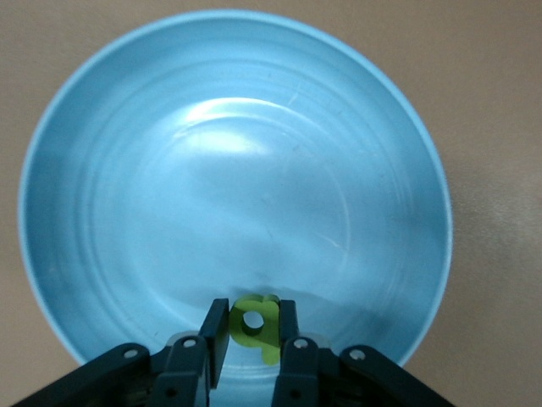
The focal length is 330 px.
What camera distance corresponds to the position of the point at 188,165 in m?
0.163

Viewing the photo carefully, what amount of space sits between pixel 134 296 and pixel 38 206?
0.064 meters

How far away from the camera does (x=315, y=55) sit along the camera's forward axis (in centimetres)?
13.6

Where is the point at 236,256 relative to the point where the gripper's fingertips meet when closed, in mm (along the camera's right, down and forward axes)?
(-9, -37, 5)

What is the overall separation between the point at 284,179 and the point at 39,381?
7.65 inches

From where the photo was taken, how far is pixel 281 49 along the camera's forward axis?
0.139m

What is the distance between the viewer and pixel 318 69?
0.459 feet

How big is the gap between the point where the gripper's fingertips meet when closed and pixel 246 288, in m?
0.021

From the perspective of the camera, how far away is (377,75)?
12.9cm

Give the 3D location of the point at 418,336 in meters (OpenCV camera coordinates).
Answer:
(0.067, 0.059, 0.150)

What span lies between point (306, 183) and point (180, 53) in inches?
3.20

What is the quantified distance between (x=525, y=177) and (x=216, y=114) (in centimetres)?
15.2

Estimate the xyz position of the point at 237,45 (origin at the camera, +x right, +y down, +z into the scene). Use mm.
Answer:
(-16, -70, 141)

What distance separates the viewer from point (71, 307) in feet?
0.546

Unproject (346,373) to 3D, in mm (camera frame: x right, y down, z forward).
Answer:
(24, 54, 106)

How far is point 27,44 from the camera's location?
0.534ft

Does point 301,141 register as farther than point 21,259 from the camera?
No

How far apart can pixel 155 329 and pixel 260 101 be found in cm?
13.2

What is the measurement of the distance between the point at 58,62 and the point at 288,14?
11.7cm

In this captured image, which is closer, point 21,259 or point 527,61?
point 527,61

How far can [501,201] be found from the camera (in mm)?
159

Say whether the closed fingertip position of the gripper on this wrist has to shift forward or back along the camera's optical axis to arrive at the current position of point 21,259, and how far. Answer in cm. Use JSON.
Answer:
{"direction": "forward", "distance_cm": 2.1}

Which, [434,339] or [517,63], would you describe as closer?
[517,63]

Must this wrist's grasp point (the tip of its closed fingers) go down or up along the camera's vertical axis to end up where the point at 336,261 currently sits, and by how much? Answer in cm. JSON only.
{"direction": "up", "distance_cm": 3.5}

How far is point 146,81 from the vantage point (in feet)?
0.489
